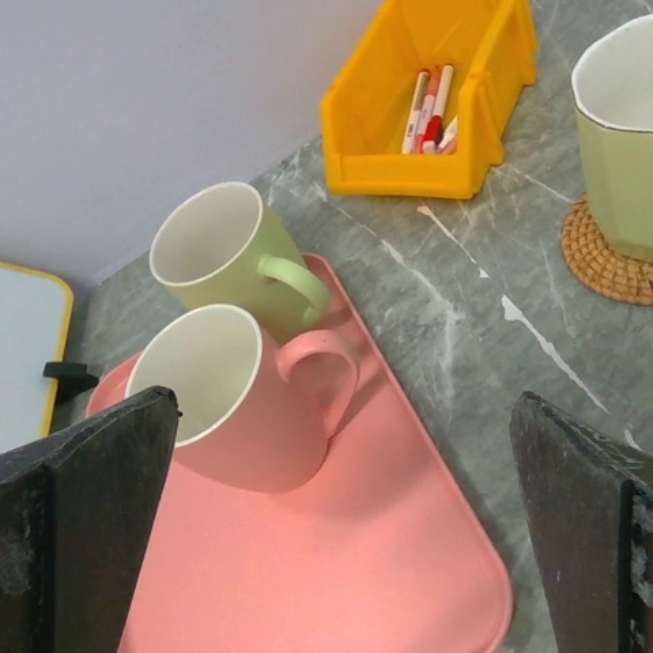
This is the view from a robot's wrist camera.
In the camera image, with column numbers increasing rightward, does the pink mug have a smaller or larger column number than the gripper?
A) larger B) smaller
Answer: B)
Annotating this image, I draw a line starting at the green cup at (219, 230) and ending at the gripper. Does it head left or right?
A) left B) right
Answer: B)
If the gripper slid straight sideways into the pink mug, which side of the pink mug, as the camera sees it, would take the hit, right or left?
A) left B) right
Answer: B)
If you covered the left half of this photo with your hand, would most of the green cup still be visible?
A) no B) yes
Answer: A)
